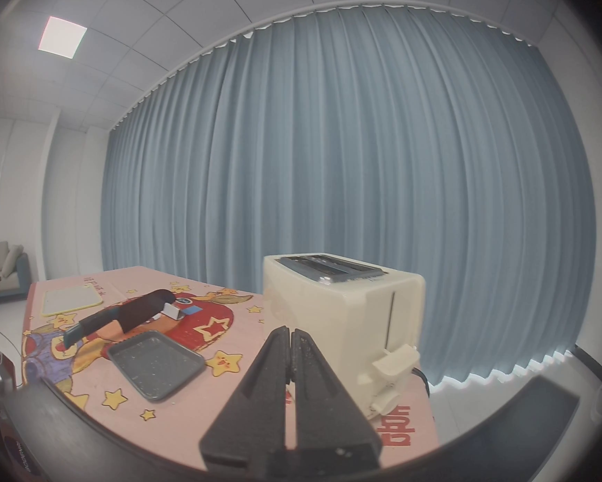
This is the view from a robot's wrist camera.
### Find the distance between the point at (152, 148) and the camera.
approx. 1402 mm

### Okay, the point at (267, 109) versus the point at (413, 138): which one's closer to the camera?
the point at (413, 138)

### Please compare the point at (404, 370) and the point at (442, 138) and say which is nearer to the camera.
the point at (404, 370)

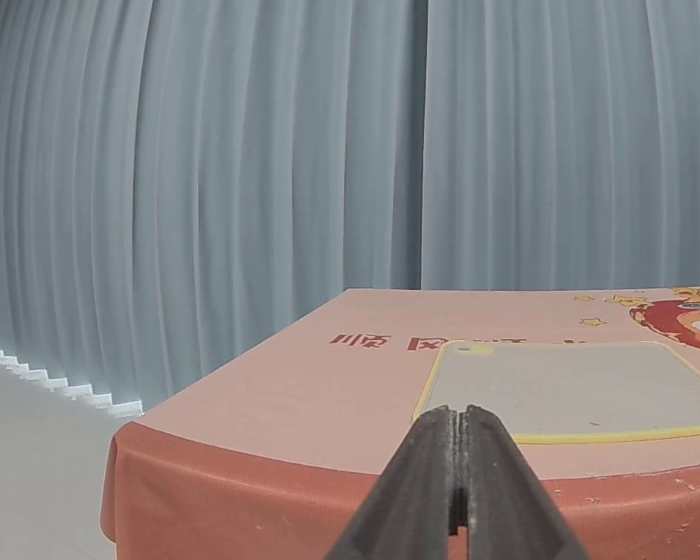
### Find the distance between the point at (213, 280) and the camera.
approx. 1498 mm

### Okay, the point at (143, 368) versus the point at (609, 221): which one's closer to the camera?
the point at (609, 221)

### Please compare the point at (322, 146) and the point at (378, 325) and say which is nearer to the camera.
the point at (378, 325)

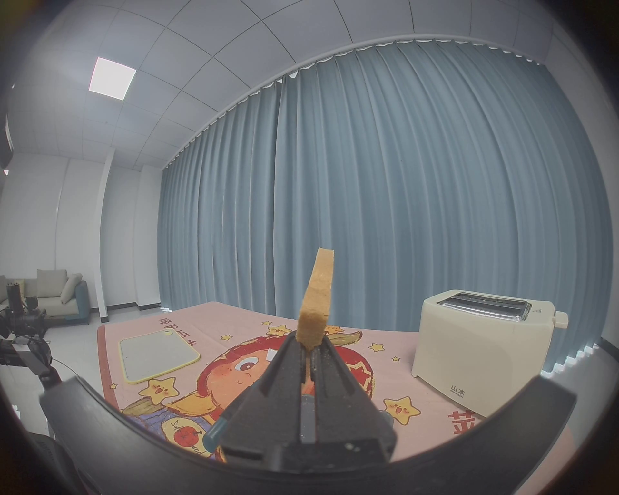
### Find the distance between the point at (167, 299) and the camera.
approx. 2369 mm

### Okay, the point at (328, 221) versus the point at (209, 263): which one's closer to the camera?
the point at (328, 221)

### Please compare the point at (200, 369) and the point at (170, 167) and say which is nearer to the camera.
the point at (200, 369)

